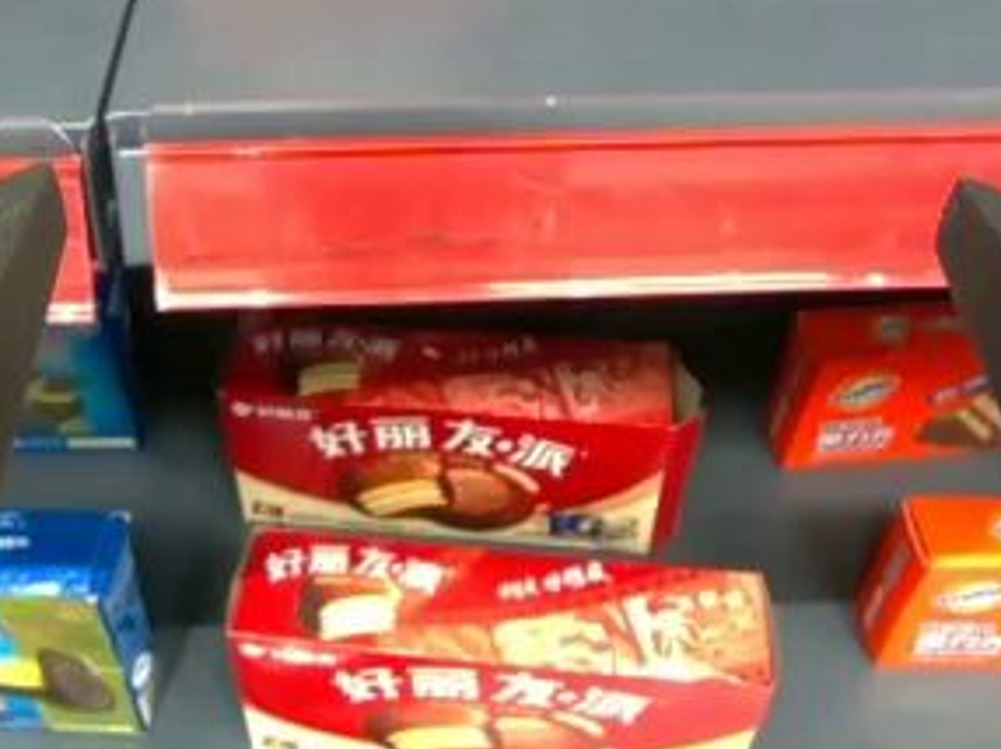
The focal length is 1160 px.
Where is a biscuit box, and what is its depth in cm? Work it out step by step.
Location: (547, 666)
Edges: (230, 635), (770, 688)
Size in pixels = sqrt((770 - 230)^2 + (688 - 635)^2) = 543 px
Physical size: about 21.8 cm
Distance from the camera = focal length * physical size / size in pixels = 1160 * 21.8 / 543 = 46.6 cm
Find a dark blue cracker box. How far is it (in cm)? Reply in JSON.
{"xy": [57, 642], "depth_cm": 48.8}
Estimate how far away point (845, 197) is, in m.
0.27
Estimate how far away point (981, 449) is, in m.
0.66
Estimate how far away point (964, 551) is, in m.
0.52
